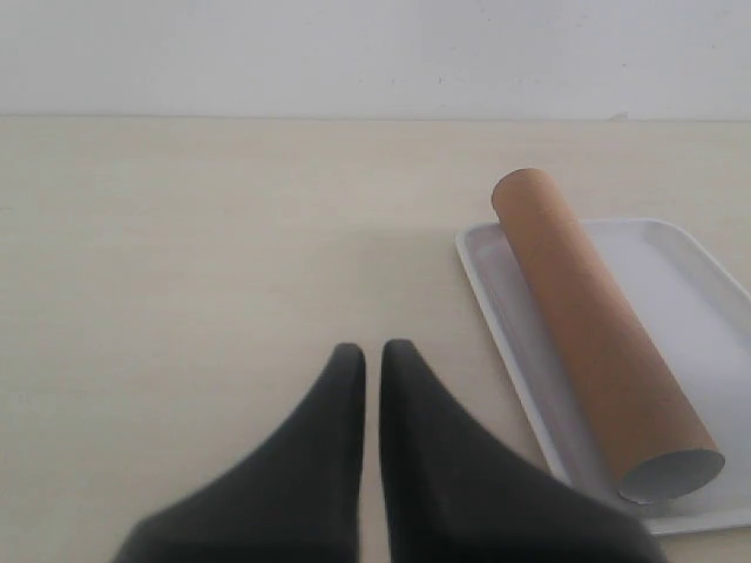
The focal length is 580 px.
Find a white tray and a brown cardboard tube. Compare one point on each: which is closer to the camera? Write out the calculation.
White tray: at (692, 307), depth ≈ 41.4 cm
Brown cardboard tube: at (661, 454), depth ≈ 26.4 cm
Comparison: 26.4 < 41.4
Closer to the camera: brown cardboard tube
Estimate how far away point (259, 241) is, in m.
0.463
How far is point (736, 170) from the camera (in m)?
0.592
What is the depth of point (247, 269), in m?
0.433
